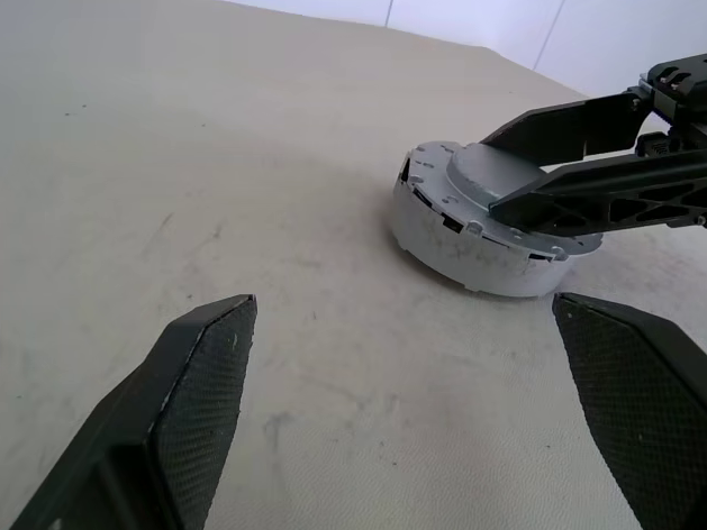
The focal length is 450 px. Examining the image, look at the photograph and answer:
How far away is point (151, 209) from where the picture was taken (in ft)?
0.621

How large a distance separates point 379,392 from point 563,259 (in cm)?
9.4

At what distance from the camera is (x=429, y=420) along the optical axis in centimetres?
13.3

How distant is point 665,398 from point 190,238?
0.535ft

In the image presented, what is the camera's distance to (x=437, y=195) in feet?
0.593

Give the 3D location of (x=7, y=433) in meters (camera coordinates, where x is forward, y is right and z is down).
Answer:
(0.104, -0.082, 0.040)

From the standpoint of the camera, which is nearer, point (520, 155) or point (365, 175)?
point (520, 155)

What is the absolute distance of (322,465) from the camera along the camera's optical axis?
114 millimetres

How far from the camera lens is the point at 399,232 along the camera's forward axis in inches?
7.79

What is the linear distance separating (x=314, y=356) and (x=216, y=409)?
67 millimetres

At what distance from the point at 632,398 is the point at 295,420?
0.083 m

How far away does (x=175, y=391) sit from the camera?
63 millimetres

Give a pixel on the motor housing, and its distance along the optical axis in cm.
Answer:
[480, 237], 16.9 cm

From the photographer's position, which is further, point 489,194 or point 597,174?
point 489,194

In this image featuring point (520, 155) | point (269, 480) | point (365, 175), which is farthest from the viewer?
point (365, 175)

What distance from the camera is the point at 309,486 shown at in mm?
109

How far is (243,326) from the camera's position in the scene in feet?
0.307

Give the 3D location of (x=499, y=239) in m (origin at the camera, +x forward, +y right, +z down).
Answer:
(0.167, 0.056, -0.010)
